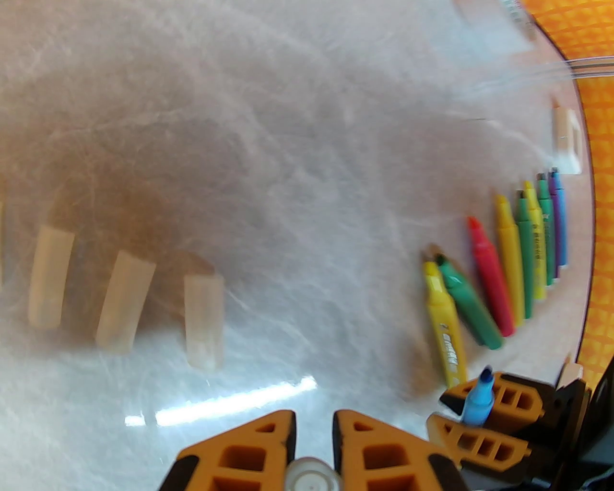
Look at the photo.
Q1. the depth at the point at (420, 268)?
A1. 0.177 meters

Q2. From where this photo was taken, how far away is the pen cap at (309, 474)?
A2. 0.060 meters

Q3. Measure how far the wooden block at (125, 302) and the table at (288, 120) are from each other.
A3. 0.101 meters

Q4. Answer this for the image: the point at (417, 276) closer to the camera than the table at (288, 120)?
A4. No

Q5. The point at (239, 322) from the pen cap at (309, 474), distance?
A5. 0.081 meters

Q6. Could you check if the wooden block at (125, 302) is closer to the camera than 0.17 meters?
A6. Yes

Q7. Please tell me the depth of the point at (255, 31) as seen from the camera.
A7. 0.118 meters

